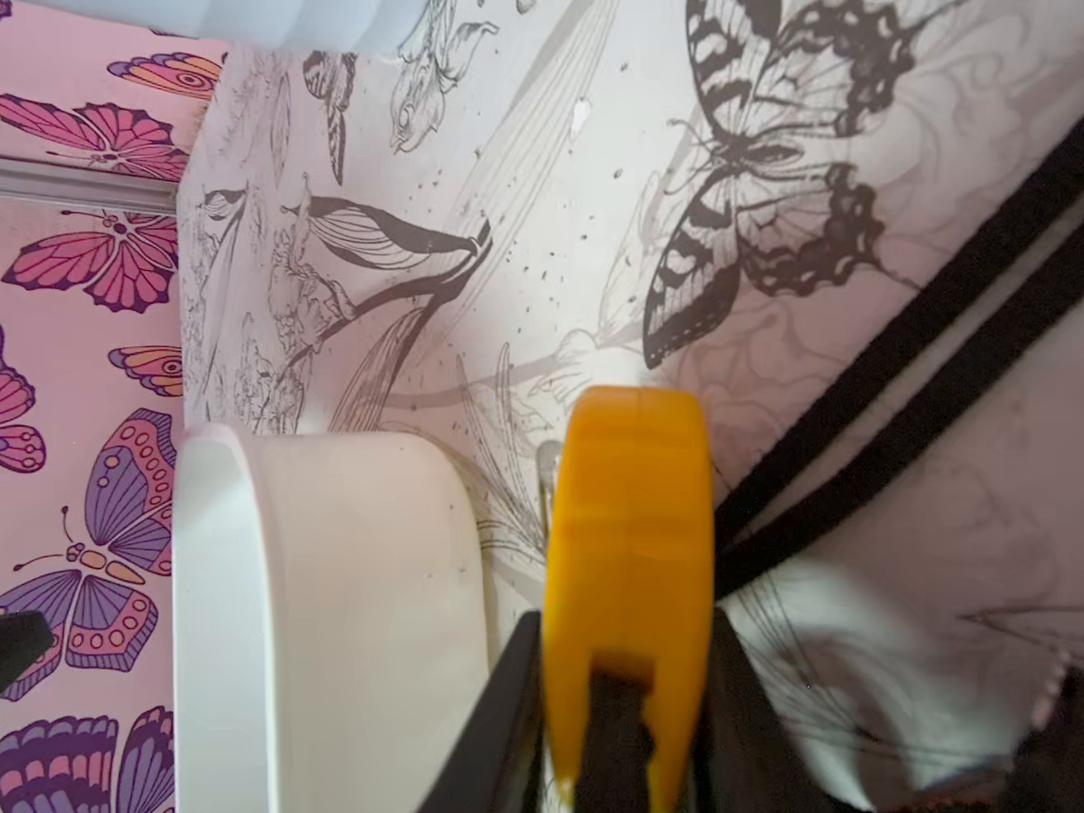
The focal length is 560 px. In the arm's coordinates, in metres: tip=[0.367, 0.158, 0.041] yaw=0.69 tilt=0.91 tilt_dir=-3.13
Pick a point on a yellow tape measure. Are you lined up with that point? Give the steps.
Yellow tape measure: pixel (631, 509)
Going straight down, the gripper lands at: (728, 589)
Offset right in the image ≈ 0.012 m (as if seen from straight overhead; perspective puts the point's pixel left of the landing spot)
Offset up in the image ≈ 0.025 m
Image right, in the arm's axes = (cos(yaw), sin(yaw)) = (cos(0.69), sin(0.69)) = (0.771, 0.637)
Image up, in the arm's axes = (-sin(yaw), cos(yaw)) = (-0.637, 0.771)
Move = offset right × image right + offset up × image up = 0.012 × (0.771, 0.637) + 0.025 × (-0.637, 0.771) = (-0.007, 0.027) m
Goal = tip + move = (0.367, 0.158) + (-0.007, 0.027) = (0.360, 0.185) m
Length of the move = √((-0.007)² + 0.027²) = 0.028 m
Lined up (within 0.02 m)? 0.028 ≥ 0.02, so no
